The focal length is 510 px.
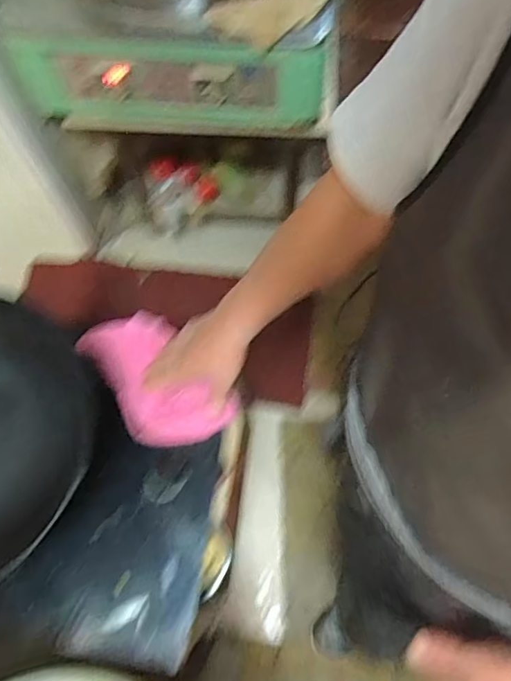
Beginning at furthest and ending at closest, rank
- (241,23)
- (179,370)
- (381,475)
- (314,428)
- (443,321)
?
1. (314,428)
2. (241,23)
3. (179,370)
4. (381,475)
5. (443,321)

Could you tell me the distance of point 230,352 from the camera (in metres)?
0.614

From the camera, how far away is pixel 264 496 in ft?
4.651

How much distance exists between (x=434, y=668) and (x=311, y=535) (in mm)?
823

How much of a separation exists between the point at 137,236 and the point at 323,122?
2.655ft

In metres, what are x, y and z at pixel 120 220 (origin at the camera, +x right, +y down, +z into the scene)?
(-0.433, -0.388, 1.591)

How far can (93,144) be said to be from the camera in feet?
4.210

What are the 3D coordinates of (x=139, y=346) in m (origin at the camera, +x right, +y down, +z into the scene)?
(-0.170, 0.005, 0.748)

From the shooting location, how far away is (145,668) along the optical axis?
0.618m

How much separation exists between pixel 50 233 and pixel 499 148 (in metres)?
1.539

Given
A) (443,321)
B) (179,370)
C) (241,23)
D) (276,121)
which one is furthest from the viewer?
(276,121)

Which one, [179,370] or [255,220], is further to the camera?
[255,220]

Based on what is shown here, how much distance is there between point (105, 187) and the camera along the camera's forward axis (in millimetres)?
1455

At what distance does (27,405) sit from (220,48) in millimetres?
678

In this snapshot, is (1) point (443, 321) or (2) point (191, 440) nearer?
(1) point (443, 321)

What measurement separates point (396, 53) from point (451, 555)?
0.354m

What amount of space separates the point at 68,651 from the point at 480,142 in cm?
66.9

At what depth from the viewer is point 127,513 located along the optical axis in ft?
2.225

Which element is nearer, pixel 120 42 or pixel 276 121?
pixel 120 42

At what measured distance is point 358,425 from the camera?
1.424 feet

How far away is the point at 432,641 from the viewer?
0.521 m

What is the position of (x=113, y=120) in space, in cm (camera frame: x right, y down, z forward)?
(-30.8, -47.8, 105.4)

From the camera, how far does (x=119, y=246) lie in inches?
64.17
